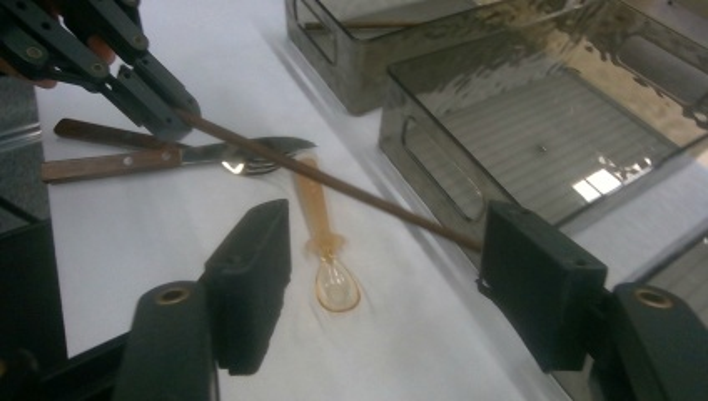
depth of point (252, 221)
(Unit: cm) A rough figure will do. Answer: 9 centimeters
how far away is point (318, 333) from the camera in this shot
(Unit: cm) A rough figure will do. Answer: 22 centimeters
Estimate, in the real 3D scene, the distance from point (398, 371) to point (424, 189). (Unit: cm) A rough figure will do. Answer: 13 centimeters
